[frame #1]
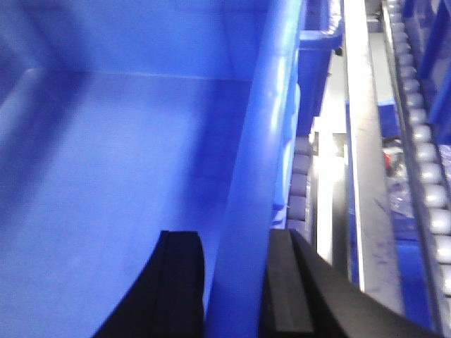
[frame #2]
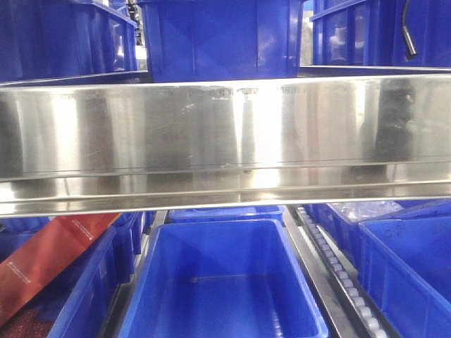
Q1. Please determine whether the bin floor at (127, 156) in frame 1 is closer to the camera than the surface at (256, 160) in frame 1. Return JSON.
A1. {"result": false}

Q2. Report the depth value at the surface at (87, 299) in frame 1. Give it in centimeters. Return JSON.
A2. {"result_cm": 26.4}

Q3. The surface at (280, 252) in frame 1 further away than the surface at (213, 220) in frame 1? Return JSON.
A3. {"result": false}

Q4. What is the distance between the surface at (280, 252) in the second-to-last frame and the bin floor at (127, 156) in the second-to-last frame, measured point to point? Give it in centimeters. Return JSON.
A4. {"result_cm": 24.6}

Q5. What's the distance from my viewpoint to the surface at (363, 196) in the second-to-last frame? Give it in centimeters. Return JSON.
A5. {"result_cm": 38.8}

